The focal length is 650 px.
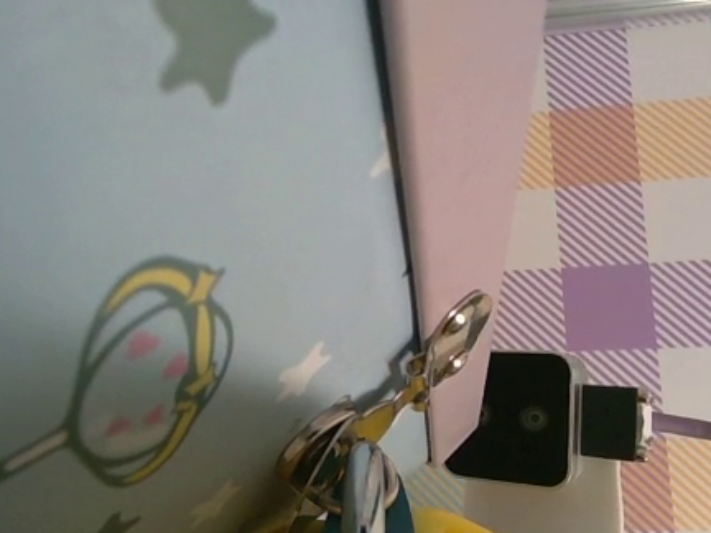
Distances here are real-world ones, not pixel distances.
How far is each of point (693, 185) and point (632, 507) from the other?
0.334m

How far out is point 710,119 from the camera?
681mm

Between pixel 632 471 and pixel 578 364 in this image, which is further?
pixel 632 471

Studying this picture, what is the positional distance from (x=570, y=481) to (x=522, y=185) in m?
0.541

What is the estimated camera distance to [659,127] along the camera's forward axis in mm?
689

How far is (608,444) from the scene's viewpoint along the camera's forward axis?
0.193 m

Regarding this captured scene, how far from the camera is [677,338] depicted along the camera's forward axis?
635 mm

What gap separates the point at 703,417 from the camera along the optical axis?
24.11 inches

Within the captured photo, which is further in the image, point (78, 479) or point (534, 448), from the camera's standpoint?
point (534, 448)

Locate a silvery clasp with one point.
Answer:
(448, 336)

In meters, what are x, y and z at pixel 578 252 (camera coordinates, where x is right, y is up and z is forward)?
(0.232, 0.014, 0.672)

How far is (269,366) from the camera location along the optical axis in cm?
7.2

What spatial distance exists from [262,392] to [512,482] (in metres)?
0.148

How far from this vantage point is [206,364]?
0.210 feet

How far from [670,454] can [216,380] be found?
65.4 centimetres

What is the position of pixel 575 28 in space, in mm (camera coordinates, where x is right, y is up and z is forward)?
(243, 263, 729)

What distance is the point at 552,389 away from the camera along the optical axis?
19.9 centimetres

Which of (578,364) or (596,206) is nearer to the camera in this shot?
(578,364)
